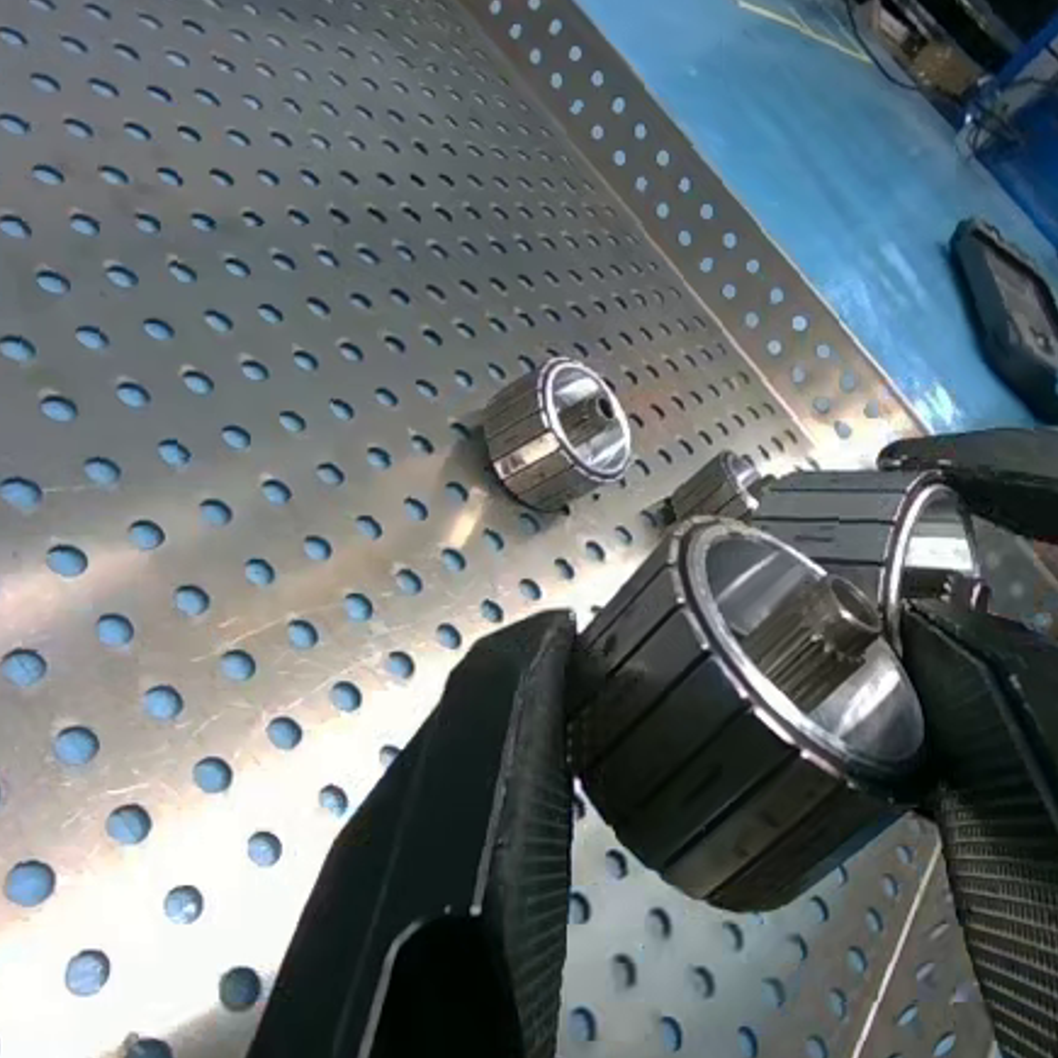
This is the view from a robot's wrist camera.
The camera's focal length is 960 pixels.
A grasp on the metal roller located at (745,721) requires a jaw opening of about 3.2 cm.
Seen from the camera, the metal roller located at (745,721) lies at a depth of 7.9 cm.
